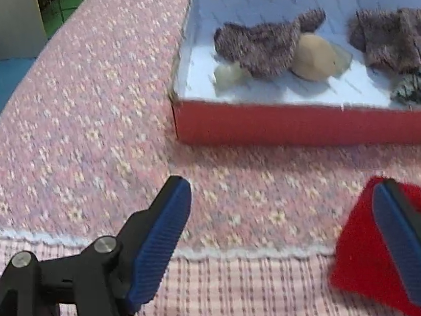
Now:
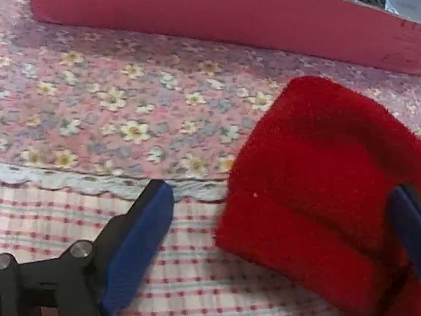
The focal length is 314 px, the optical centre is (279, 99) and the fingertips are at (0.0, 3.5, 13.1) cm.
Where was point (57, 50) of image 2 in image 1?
[208, 166]
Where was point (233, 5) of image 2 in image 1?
[329, 126]
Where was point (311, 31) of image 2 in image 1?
[382, 131]
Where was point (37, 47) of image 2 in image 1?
[191, 165]
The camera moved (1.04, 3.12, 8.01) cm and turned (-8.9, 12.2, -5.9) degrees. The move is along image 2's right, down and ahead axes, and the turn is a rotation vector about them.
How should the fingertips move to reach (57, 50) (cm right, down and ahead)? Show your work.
In image 1: (208, 166)
Lens distortion: too large to triangulate
Estimated depth ≈ 12.6 cm
Right of the camera ≈ -11.0 cm
Down from the camera ≈ -2.5 cm
From the fingertips = (right, down, depth) − fingertips = (-11.0, -2.5, 12.6) − (0.0, 3.5, 13.1) = (-11.0, -6.0, -0.5) cm
Between the fingers? no
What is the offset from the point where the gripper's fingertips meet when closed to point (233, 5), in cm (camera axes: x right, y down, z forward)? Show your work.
In image 1: (329, 126)
Lens distortion: small
Corrected for the turn = (329, 126) rotated by (8.9, -12.2, 5.9) degrees = (261, 79)
Disparity in y = 79 − 5 = 74 px
Pixels from centre = 79 − 99 = -20 px
Depth = (focal length × move down − pixels from centre × move ahead) / disparity = (314 × 3.12 − (-20) × 8.01) / 74 = (979.68 − (-160.2)) / 74 = 1139.88 / 74 = 15.4 cm
Right of the camera ≈ -2.3 cm
Down from the camera ≈ -4.8 cm
From the fingertips = (right, down, depth) − fingertips = (-2.3, -4.8, 15.4) − (0.0, 3.5, 13.1) = (-2.3, -8.3, 2.3) cm
Between the fingers? no
